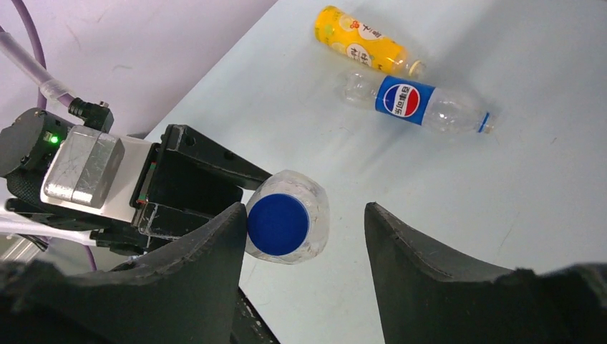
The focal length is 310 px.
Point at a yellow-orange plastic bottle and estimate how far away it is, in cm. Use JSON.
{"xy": [353, 39], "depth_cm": 52.0}
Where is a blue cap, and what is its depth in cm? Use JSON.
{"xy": [279, 220], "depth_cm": 14.2}
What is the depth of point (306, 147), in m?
0.545
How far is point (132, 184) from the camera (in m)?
0.214
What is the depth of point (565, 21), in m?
0.469
